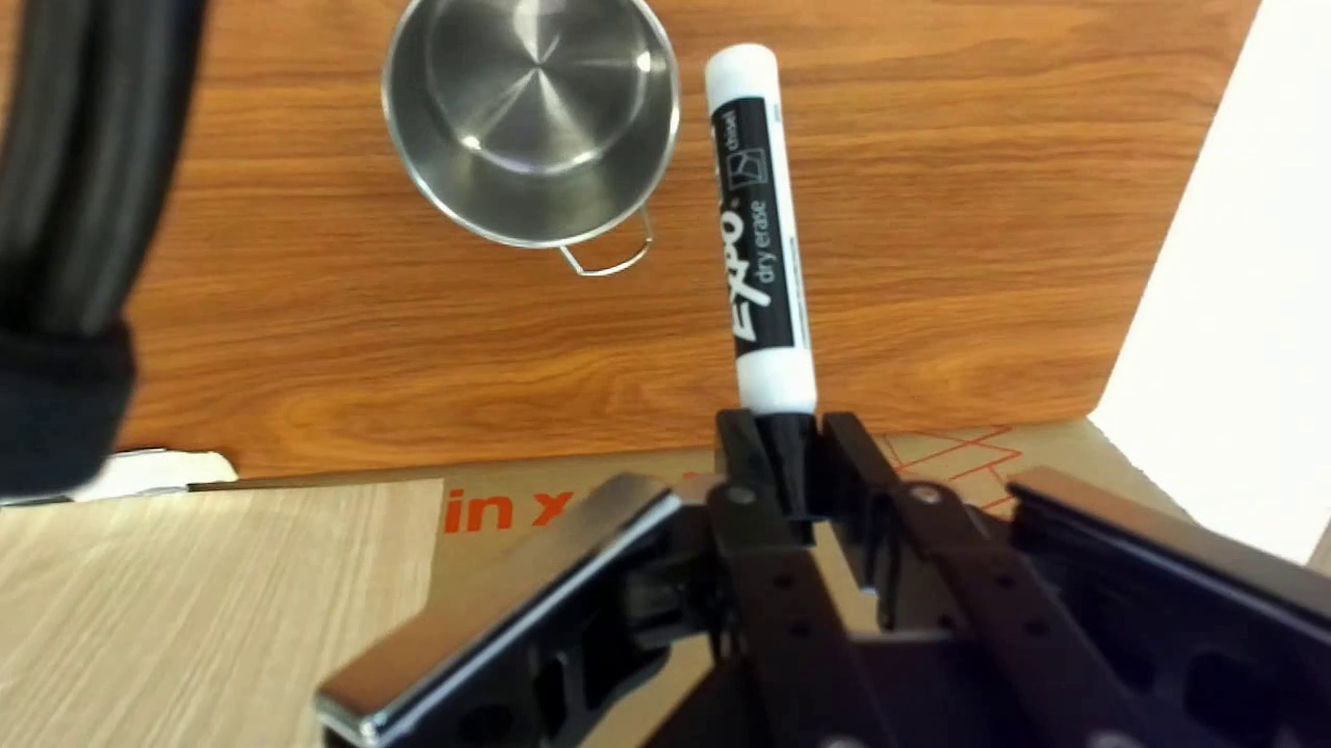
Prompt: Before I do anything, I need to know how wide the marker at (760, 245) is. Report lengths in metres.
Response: 0.017m.

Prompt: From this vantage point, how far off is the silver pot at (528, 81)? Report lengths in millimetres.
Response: 312mm.

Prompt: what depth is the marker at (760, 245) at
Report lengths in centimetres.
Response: 17.4cm.

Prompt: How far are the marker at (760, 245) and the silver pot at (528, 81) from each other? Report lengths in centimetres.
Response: 18.3cm.

